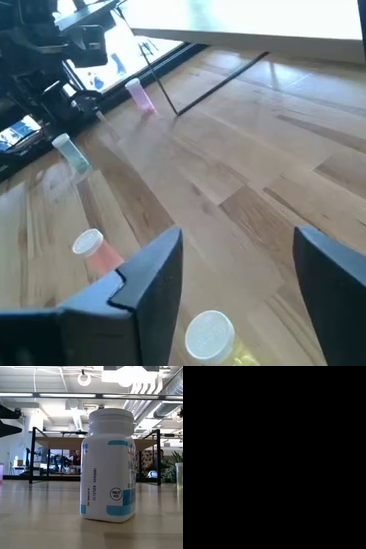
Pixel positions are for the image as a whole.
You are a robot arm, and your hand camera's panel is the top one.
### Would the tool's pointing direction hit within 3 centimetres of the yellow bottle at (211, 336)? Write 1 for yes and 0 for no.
0

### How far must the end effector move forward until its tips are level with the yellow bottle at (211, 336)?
3.6 centimetres

